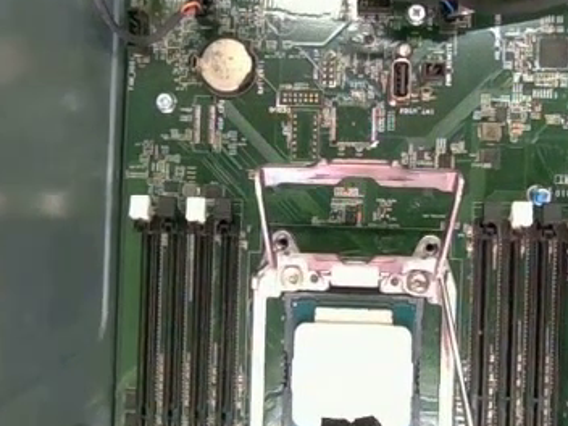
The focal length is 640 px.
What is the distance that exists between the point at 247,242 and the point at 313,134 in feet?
0.158

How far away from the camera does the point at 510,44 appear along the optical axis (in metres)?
0.232

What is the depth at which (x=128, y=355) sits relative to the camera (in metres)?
0.252

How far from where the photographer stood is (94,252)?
0.235m

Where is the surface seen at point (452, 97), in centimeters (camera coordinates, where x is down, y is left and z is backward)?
(-4.3, -6.3, -23.5)

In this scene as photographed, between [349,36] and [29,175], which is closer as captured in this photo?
[29,175]

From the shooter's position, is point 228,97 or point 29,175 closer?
point 29,175

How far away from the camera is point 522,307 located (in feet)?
0.762

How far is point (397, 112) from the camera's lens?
237 mm

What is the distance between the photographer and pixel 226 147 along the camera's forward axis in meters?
0.245

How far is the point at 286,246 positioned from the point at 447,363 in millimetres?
74

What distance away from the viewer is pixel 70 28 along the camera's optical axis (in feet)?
0.676

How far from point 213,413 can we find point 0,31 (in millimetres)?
155

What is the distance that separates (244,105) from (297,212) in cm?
4.5

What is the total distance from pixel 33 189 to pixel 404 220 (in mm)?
128

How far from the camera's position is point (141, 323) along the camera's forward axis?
0.245m

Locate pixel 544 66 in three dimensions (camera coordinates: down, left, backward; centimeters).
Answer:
(-5.5, -9.7, -23.1)

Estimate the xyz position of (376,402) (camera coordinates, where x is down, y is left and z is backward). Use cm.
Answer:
(6.8, -3.4, -23.3)

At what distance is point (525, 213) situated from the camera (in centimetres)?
21.6

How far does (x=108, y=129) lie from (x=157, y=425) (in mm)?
114

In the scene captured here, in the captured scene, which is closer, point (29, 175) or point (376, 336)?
point (29, 175)
